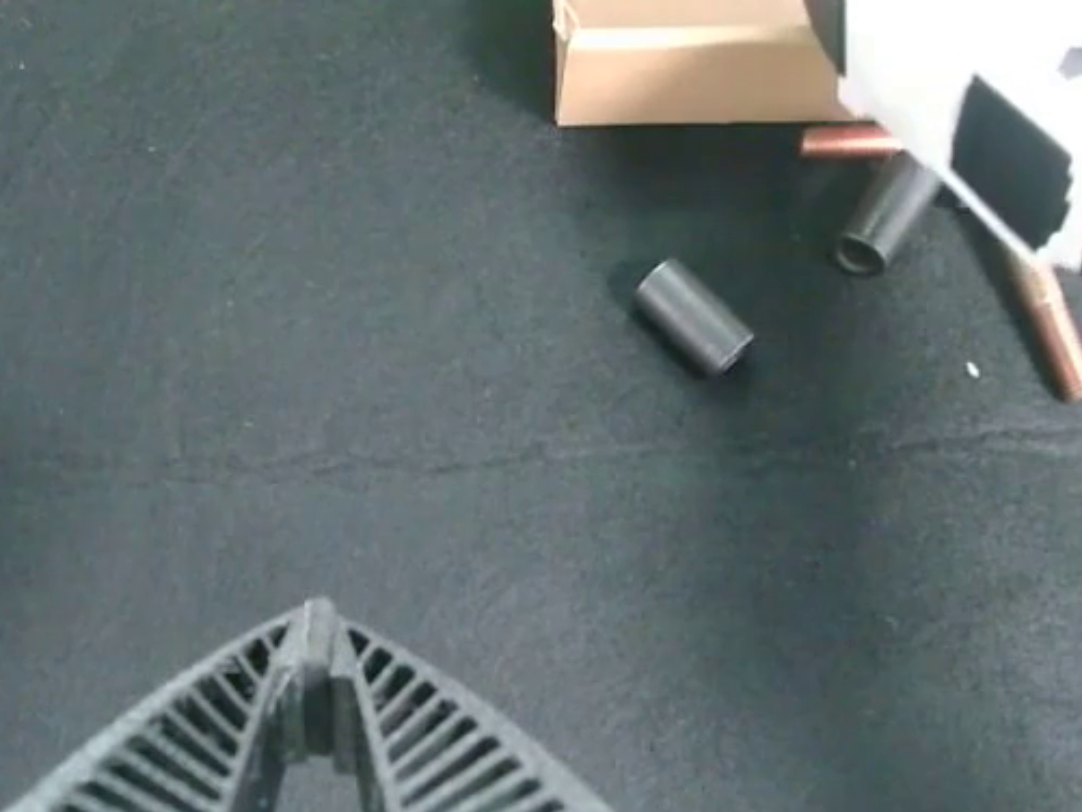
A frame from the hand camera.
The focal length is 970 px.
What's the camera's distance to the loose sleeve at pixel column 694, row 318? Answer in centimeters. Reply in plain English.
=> Approximately 27.5 cm.
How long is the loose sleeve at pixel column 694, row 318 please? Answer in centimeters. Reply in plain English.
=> Probably 3.4 cm.
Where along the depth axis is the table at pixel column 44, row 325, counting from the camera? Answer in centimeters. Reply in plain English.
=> Approximately 30.9 cm.
